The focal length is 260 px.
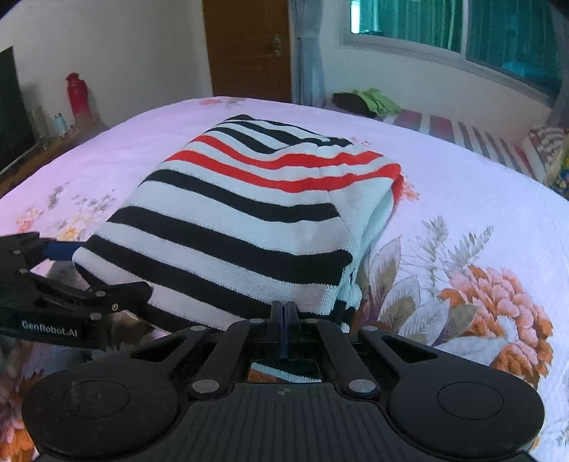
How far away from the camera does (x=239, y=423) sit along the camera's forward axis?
4.6 cm

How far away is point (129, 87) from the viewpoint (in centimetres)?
145.1

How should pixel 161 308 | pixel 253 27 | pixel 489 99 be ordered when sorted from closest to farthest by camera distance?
1. pixel 161 308
2. pixel 489 99
3. pixel 253 27

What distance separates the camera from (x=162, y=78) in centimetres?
165.1

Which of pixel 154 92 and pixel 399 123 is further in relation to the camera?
pixel 154 92

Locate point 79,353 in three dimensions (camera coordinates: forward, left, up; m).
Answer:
(0.147, 0.162, -0.083)

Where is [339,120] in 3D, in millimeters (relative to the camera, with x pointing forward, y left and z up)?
(459, -98, 239)

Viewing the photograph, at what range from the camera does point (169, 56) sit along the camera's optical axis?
62.40 inches

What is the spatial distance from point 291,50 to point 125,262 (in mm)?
1915

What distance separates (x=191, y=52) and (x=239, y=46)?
0.455 meters

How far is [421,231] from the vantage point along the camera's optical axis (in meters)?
0.241

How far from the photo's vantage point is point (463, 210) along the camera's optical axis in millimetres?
263

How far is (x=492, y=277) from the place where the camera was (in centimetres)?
19.3

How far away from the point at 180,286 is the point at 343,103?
1454 mm

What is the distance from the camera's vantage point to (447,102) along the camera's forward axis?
4.329 ft

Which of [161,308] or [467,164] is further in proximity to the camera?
[467,164]

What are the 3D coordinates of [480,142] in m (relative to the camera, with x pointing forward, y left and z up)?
(1.118, -1.081, 0.580)

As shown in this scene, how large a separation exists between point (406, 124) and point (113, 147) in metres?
1.320

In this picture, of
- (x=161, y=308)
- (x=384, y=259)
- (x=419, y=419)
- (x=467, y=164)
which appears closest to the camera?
(x=419, y=419)

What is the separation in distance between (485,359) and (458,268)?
8.9 cm

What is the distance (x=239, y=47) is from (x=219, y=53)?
0.217 metres

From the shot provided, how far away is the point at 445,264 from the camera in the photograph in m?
0.209

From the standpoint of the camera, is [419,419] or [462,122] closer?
[419,419]
